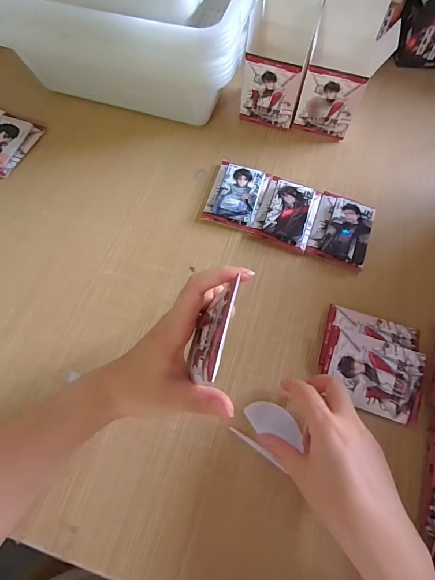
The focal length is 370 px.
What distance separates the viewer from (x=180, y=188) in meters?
0.507

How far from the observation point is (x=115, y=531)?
1.150ft

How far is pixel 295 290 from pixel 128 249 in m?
0.215

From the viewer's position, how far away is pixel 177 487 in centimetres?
36.5

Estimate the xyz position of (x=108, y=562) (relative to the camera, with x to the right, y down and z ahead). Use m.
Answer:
(-0.093, 0.231, 0.343)

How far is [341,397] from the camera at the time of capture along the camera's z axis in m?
0.333

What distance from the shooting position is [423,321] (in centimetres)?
43.0

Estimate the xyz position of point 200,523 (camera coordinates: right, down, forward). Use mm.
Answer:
(-15, 208, 356)

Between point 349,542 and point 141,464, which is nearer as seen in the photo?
point 349,542

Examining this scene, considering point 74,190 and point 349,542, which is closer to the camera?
point 349,542

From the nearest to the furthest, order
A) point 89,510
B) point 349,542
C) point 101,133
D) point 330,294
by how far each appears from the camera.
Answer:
1. point 349,542
2. point 89,510
3. point 330,294
4. point 101,133

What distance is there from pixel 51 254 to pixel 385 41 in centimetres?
53.2

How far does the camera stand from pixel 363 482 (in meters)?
0.286

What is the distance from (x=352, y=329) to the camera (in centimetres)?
41.5

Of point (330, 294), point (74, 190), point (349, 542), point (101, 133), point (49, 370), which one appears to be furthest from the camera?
point (101, 133)

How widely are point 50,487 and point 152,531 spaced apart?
10.1 centimetres

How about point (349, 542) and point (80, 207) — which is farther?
point (80, 207)

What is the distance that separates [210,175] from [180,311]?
303 millimetres

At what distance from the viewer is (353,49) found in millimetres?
494

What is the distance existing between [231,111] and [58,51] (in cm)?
26.8

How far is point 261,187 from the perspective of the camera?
1.612 feet

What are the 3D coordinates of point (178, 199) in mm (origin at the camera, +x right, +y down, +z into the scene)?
(-54, -127, 497)

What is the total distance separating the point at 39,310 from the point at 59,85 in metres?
0.371
